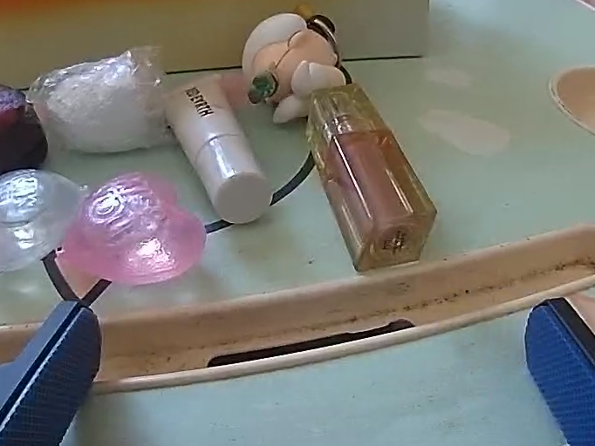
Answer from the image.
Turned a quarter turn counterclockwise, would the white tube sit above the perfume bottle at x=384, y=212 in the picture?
no
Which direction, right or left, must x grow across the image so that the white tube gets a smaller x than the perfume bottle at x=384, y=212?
right
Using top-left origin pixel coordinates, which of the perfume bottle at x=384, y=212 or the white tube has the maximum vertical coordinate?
the perfume bottle
